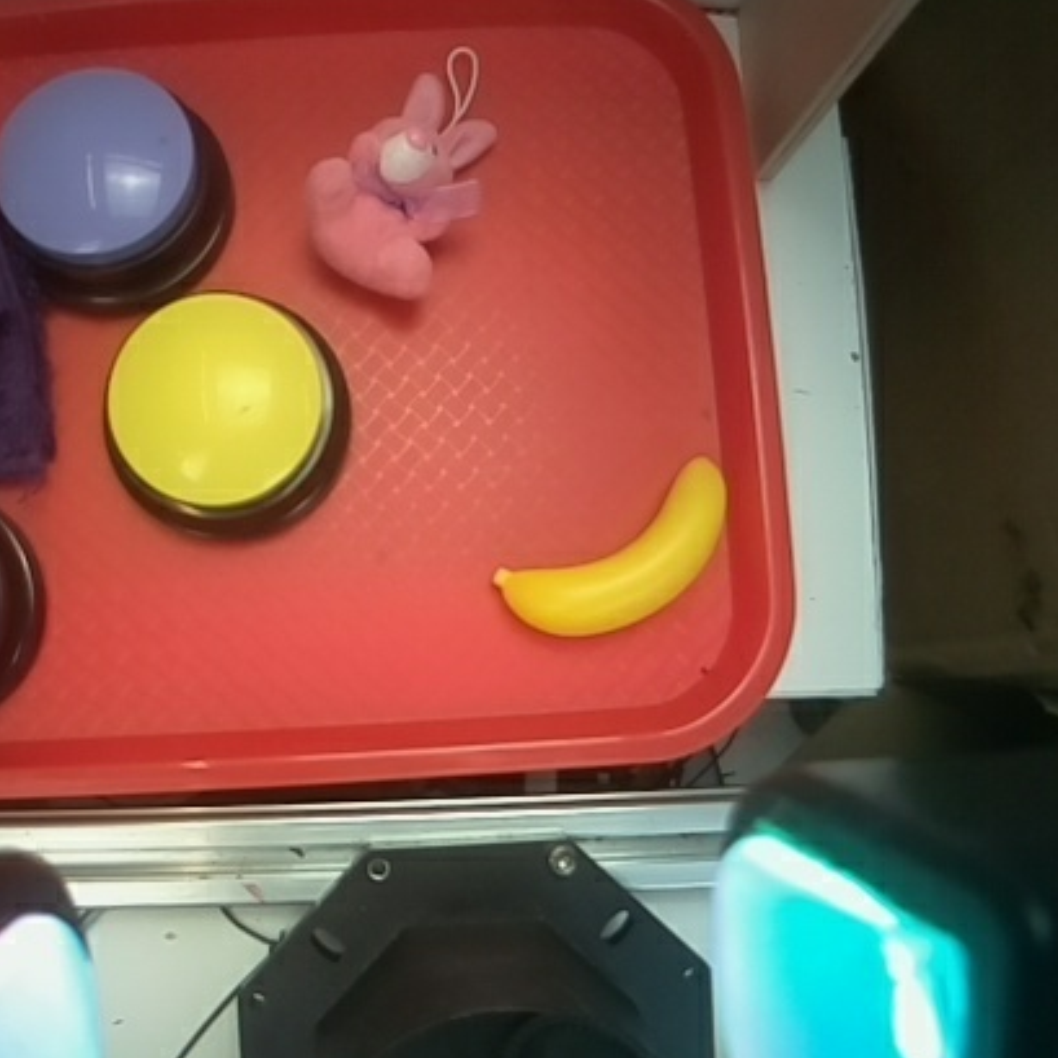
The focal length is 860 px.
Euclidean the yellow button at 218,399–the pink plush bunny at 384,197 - 9 centimetres
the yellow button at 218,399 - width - 7 centimetres
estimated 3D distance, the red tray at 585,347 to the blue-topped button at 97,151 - 19 centimetres
